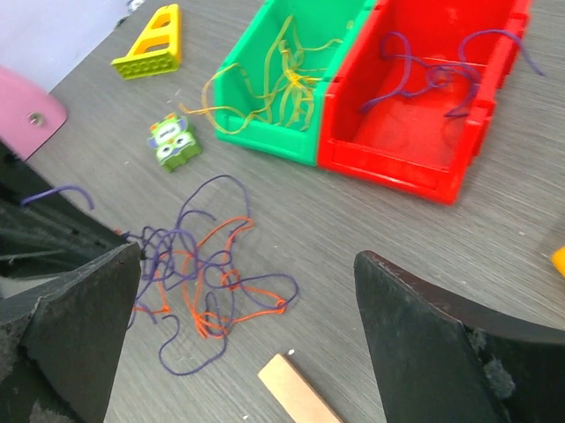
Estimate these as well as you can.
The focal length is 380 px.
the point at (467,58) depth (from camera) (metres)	0.376
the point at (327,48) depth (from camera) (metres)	0.452
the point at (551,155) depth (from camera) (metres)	0.332
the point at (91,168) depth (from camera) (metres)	0.488
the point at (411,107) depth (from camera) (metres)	0.388
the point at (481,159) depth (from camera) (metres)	0.347
